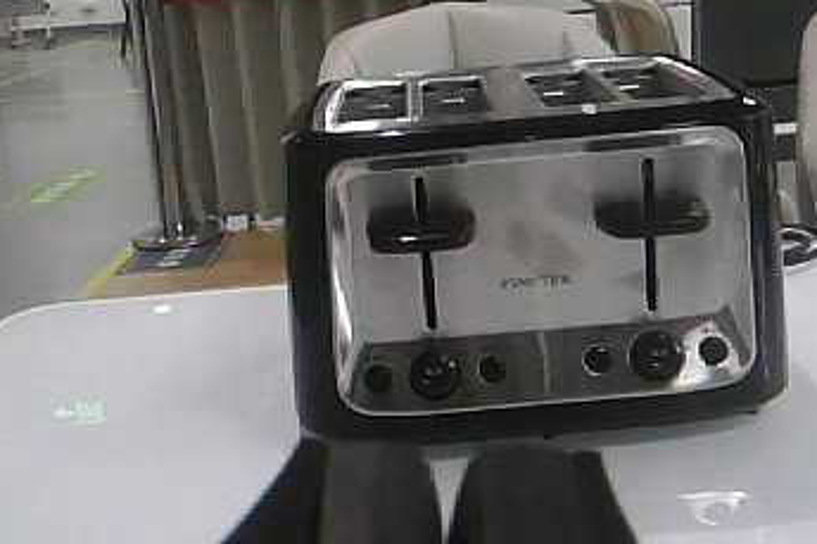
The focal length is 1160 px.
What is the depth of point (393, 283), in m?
0.593
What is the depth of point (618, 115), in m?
0.582
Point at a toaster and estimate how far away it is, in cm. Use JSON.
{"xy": [535, 245], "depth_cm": 59.4}
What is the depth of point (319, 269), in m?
0.590
